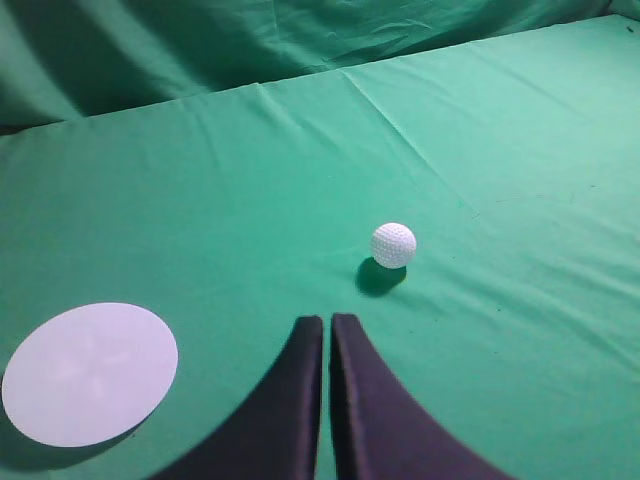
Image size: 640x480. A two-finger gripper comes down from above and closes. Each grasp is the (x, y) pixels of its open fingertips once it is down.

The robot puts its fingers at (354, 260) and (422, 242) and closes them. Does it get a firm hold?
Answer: Yes

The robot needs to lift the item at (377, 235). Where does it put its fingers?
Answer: [[345, 247], [440, 268]]

